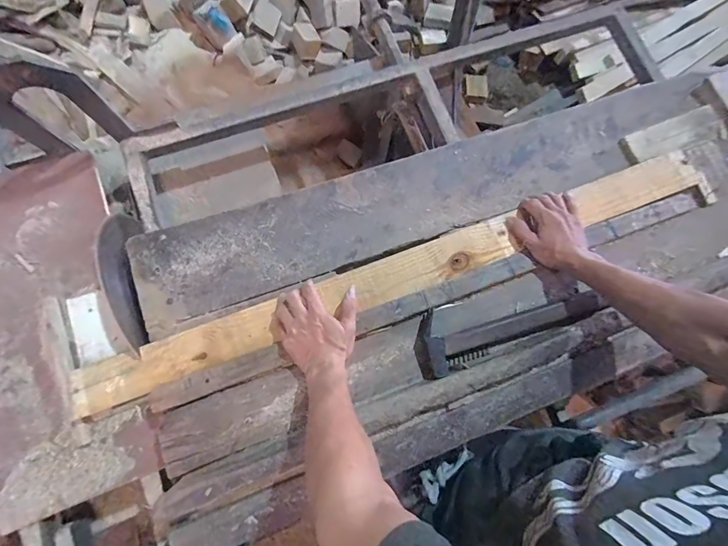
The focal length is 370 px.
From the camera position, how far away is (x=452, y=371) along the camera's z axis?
553 mm

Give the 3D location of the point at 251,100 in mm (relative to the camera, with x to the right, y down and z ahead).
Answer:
(-441, -673, 1429)

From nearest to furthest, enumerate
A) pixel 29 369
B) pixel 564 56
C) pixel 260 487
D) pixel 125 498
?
1. pixel 260 487
2. pixel 29 369
3. pixel 125 498
4. pixel 564 56

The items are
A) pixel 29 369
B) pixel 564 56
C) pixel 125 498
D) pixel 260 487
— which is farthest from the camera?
pixel 564 56

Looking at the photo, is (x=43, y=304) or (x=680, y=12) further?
(x=680, y=12)

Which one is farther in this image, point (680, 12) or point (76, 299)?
point (680, 12)

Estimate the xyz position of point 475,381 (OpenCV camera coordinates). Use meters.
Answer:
(0.160, 0.155, 0.523)

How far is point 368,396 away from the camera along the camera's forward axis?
552 mm

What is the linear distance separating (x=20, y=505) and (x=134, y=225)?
0.456 metres

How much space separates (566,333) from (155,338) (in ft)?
2.100

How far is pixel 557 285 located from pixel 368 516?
483mm

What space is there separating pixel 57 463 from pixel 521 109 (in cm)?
178.4

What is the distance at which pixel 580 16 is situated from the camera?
150.6cm

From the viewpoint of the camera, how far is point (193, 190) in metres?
0.773

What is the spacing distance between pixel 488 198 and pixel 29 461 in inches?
33.71

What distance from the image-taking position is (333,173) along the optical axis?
1411mm

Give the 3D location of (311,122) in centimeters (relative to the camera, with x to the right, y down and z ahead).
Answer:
(-22.0, -62.5, 151.7)

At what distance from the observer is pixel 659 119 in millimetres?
738

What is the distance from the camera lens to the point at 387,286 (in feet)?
1.981

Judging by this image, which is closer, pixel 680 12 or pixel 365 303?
pixel 365 303

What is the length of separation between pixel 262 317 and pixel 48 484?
1.298 feet

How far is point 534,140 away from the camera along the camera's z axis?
708 mm

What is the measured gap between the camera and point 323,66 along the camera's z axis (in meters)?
1.502
